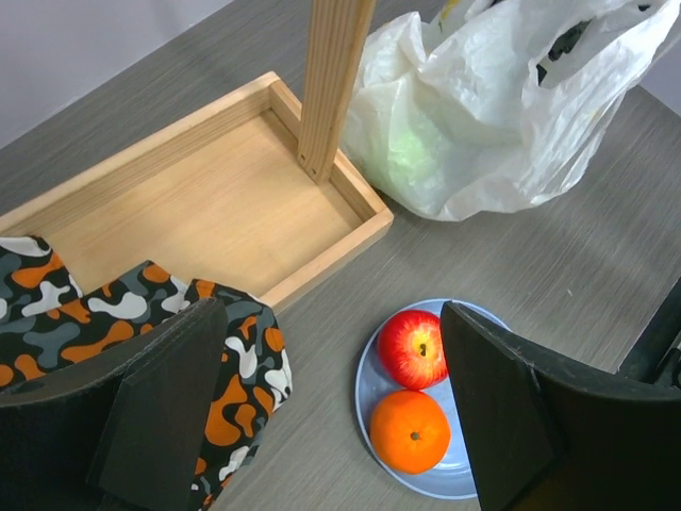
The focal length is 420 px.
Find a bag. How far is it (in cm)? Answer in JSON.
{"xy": [483, 106], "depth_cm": 39.6}
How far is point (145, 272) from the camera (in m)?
0.45
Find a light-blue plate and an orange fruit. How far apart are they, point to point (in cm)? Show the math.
Light-blue plate: at (448, 481), depth ~ 42.0 cm
Orange fruit: at (410, 433), depth ~ 37.3 cm
Offset across the image ~ 8.3 cm
Depth offset = 42.0 - 37.3 = 4.7 cm
Straight-line distance = sqrt(offset across the image**2 + depth offset**2) = sqrt(8.3**2 + 4.7**2) = 9.5 cm
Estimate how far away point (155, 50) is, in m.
0.55
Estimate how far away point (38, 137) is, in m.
0.50
